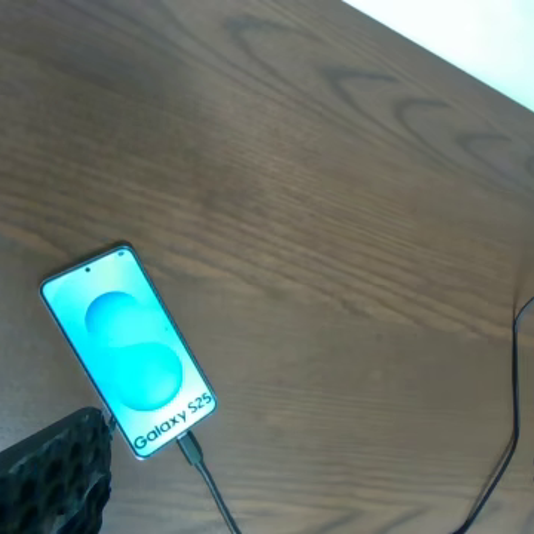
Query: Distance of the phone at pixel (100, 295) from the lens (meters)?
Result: 0.347 m.
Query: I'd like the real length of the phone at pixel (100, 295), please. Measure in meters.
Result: 0.145 m.
